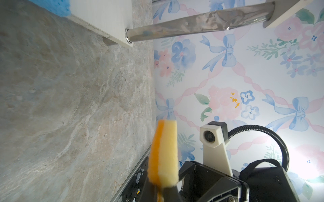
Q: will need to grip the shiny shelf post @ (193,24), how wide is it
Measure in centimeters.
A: Close to 3.4 centimeters.
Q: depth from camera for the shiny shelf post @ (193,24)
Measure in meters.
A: Estimated at 0.222 meters.
